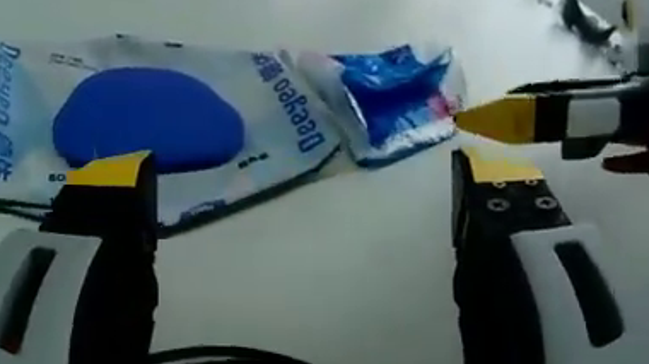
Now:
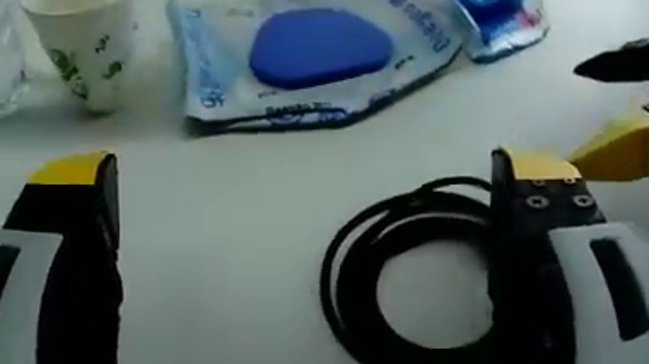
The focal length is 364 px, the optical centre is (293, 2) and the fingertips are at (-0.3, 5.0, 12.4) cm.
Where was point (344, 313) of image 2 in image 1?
out of view
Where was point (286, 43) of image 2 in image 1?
[104, 111]
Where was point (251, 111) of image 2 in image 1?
[34, 197]
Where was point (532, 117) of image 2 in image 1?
[414, 243]
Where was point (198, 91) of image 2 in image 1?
out of view
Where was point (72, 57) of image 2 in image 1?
out of view
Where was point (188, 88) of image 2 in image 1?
out of view
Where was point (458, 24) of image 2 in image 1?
[341, 115]
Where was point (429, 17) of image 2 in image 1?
[303, 102]
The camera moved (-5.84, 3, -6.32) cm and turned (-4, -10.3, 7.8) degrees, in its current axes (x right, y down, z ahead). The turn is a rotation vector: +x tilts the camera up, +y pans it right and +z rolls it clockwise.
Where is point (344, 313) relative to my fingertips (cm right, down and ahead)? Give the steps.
Same point in image 1: out of view, so can't triangulate
Depth ≈ 11.2 cm
Right of the camera ≈ 2.2 cm
Down from the camera ≈ 13.3 cm
Offset = (right, down, depth) - fingertips = (2.2, 13.3, 11.2) - (-0.3, 5.0, 12.4) = (2.5, 8.3, -1.2) cm
Between the fingers? no
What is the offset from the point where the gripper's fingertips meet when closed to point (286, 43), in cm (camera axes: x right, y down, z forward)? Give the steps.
Same point in image 1: (104, 111)
Lens distortion: too large to triangulate
Depth ≈ 25.7 cm
Right of the camera = (x - centre x) · depth / focal length = (286 - 293) · 25.7 / 364 = -0.5 cm
Down from the camera = (y - centre y) · depth / focal length = (43 - 2) · 25.7 / 364 = 2.9 cm
Offset = (right, down, depth) - fingertips = (-0.5, 2.9, 25.7) - (-0.3, 5.0, 12.4) = (-0.2, -2.1, 13.3) cm
Between the fingers? no
